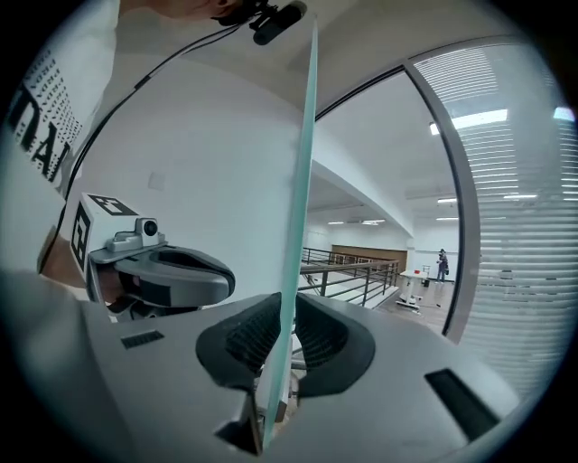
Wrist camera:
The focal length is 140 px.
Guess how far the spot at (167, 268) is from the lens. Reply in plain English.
Looking through the camera, the spot at (167, 268) is about 9 cm away.
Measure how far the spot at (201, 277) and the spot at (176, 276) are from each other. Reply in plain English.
The spot at (201, 277) and the spot at (176, 276) sit about 2 cm from each other.
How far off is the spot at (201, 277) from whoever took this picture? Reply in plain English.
The distance between the lens and the spot at (201, 277) is 10 cm.
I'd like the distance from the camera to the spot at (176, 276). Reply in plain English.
The distance from the camera to the spot at (176, 276) is 9 cm.
